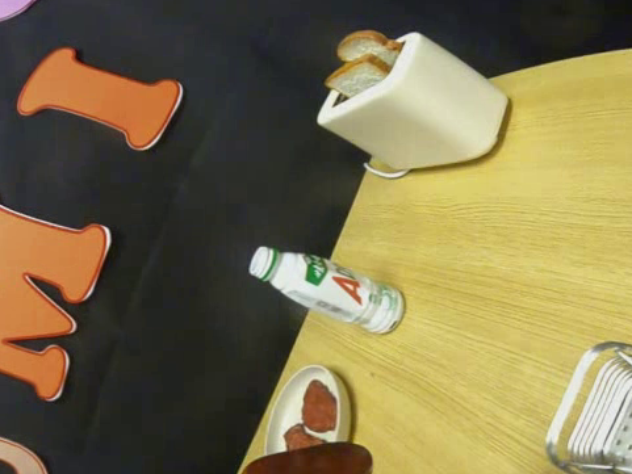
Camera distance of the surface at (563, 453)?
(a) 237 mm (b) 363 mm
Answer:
(a) 237 mm
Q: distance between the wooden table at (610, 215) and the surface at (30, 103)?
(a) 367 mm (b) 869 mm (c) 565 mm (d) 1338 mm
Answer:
(b) 869 mm
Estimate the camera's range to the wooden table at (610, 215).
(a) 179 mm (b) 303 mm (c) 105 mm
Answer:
(b) 303 mm
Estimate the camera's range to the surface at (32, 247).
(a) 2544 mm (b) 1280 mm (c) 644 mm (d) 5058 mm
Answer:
(c) 644 mm
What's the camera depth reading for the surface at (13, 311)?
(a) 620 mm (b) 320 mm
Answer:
(a) 620 mm
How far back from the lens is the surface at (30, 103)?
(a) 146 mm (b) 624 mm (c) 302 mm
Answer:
(b) 624 mm
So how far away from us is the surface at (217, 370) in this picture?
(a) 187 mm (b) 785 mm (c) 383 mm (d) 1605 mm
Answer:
(b) 785 mm
